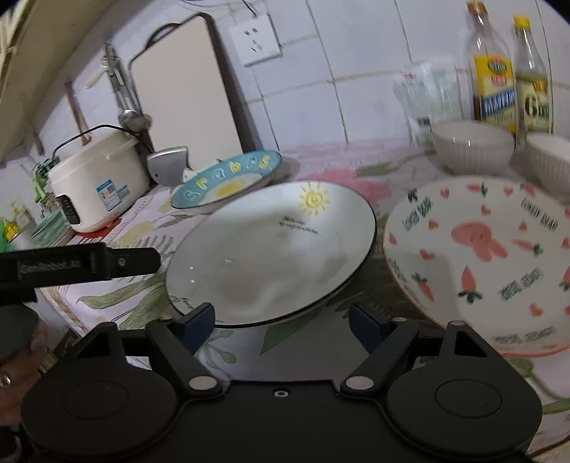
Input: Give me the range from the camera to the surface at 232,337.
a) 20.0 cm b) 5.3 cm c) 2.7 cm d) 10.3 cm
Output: a) 20.0 cm
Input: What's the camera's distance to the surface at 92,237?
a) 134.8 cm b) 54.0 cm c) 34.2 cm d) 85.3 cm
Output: b) 54.0 cm
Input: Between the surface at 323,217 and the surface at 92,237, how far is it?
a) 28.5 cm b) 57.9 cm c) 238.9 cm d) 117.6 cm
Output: b) 57.9 cm
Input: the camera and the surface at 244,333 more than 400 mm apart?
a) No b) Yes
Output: a) No
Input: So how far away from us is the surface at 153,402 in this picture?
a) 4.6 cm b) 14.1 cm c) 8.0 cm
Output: a) 4.6 cm
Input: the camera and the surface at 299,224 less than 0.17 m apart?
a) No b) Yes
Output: a) No
